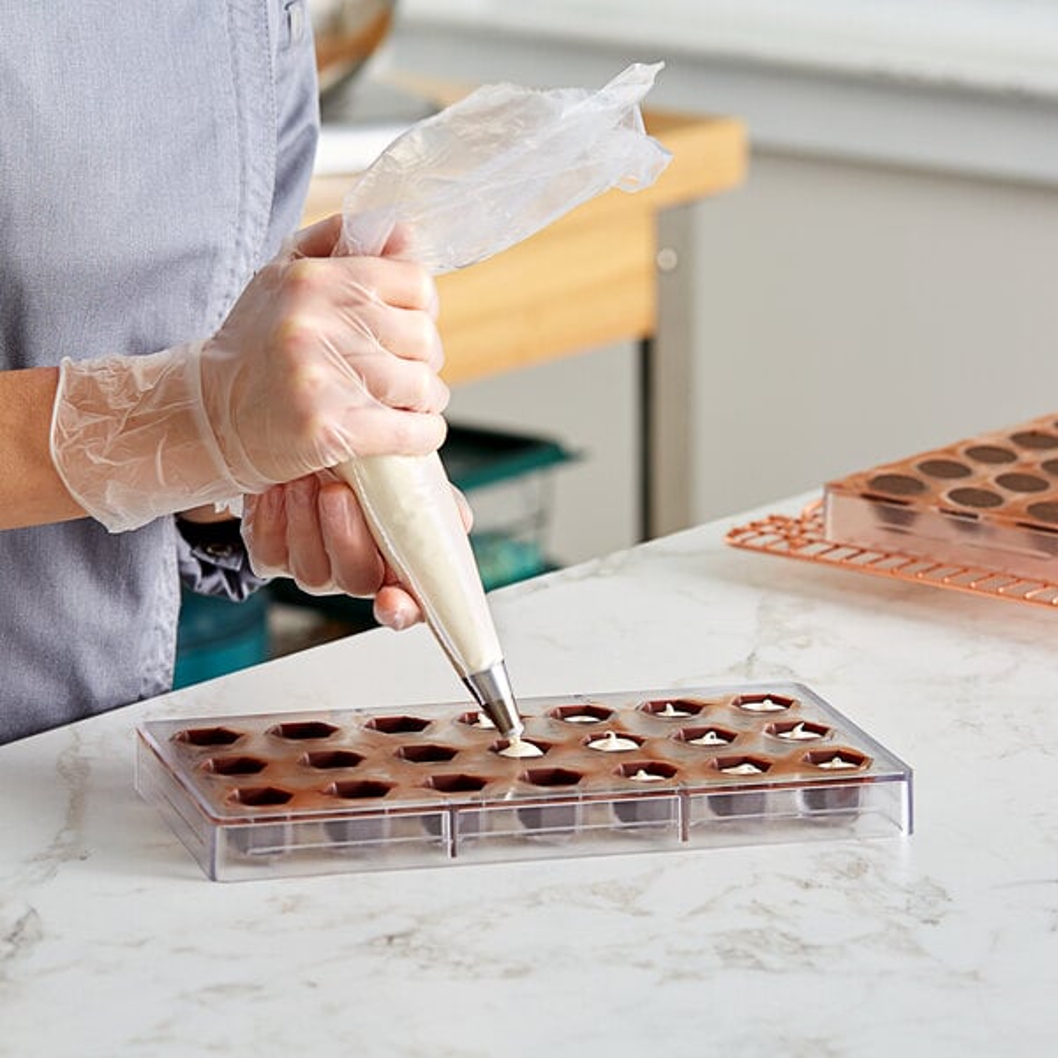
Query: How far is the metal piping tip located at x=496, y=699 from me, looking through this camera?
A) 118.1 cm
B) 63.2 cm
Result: A) 118.1 cm
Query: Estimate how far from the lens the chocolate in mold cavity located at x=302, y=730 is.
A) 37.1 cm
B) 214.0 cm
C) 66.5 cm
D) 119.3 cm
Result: D) 119.3 cm
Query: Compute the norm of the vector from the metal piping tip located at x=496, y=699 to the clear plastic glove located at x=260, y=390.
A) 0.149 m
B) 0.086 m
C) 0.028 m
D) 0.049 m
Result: A) 0.149 m
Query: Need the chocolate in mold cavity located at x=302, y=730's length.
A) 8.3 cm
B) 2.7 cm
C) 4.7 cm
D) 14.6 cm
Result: B) 2.7 cm
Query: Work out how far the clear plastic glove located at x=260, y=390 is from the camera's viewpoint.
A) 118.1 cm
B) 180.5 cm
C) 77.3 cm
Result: A) 118.1 cm
